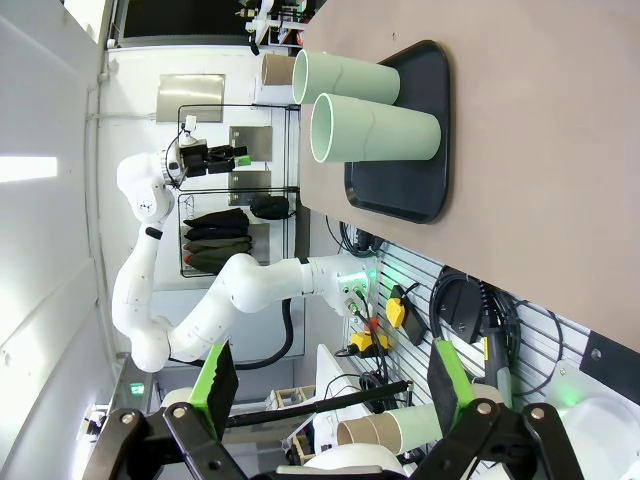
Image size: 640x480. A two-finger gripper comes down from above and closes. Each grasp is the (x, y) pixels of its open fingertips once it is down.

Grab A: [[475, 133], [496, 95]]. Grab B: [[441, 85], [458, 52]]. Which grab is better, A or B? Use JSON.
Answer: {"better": "B", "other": "misses"}

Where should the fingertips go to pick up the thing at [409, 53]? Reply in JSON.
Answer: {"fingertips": [[412, 227], [415, 206]]}

